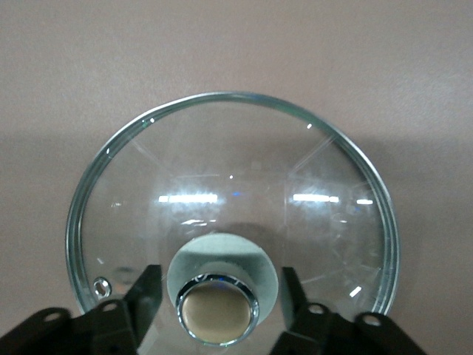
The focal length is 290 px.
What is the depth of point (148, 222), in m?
0.206
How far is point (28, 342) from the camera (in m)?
0.090
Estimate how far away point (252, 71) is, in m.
0.195
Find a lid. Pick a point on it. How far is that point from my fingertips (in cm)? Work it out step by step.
Where the fingertips would meet: at (220, 289), depth: about 16.4 cm
Lid: at (245, 166), depth: about 19.8 cm
Forward = object depth - fingertip depth = 19.8 - 16.4 = 3.4 cm
Right of the fingertips: about 1.5 cm
Down from the fingertips: about -7.2 cm
Distance = sqrt(forward^2 + right^2 + down^2) = sqrt(3.4^2 + 1.5^2 + (-7.2)^2) = 8.1 cm
